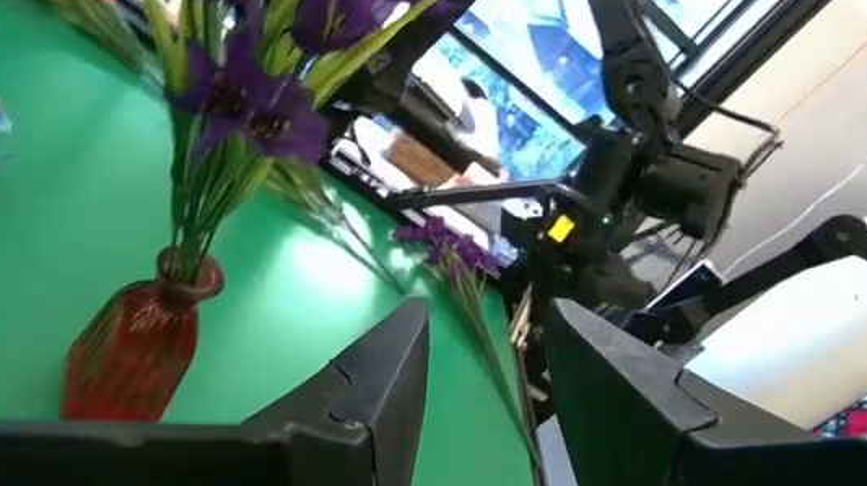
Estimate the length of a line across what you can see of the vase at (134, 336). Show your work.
True size: about 5.8 cm
Edge pixels: (96, 316), (188, 365)
Size in the image = sqrt((188 - 96)^2 + (365 - 316)^2) = 104 px
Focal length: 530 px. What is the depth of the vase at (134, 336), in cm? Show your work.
Depth = focal length * true size / size in the image = 530 * 5.8 / 104 = 29.6 cm
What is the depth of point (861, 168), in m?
2.95
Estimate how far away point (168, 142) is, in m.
0.53
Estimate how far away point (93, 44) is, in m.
0.57
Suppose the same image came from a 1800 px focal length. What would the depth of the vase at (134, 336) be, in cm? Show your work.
Depth = focal length * true size / size in the image = 1800 * 5.8 / 104 = 100.4 cm
